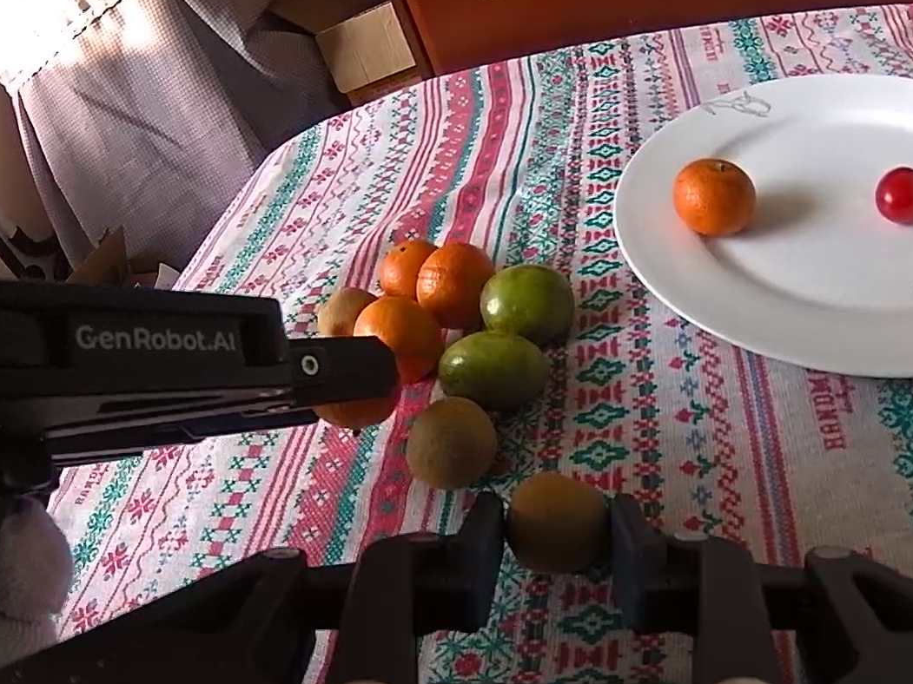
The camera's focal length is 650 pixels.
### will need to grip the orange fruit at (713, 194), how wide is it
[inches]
It measures about 1.2 in.

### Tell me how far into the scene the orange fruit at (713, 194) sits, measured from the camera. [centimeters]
Looks like 22.2 cm.

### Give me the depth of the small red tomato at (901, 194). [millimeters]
Its depth is about 210 mm.

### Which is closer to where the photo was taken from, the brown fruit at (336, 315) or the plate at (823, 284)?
Closer: the plate

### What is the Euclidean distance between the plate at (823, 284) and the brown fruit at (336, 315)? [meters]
Just about 0.184 m.

